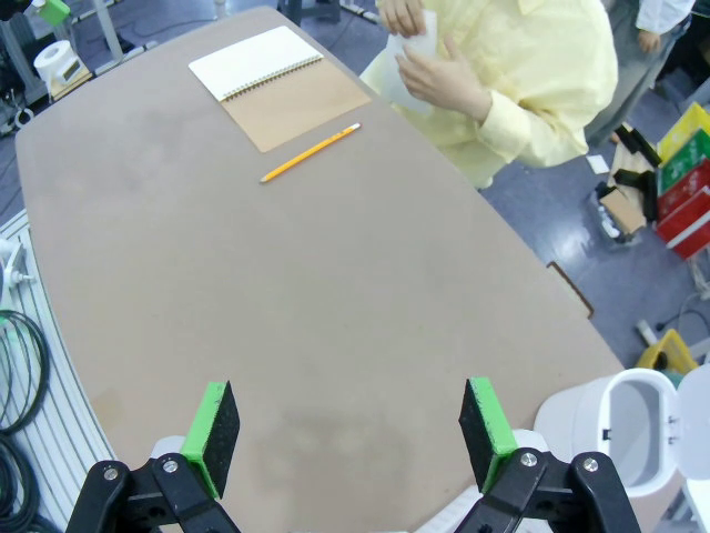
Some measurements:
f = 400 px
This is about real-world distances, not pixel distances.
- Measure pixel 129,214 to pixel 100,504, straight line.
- 20.4 in
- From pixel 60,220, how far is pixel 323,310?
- 16.6 in
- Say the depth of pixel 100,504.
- 2.8 in
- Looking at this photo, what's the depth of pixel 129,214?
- 19.6 in
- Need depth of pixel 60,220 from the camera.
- 19.1 in
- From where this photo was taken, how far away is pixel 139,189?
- 20.3 in
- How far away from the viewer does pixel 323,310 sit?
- 18.7 in
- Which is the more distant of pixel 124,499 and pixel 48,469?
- Pixel 48,469
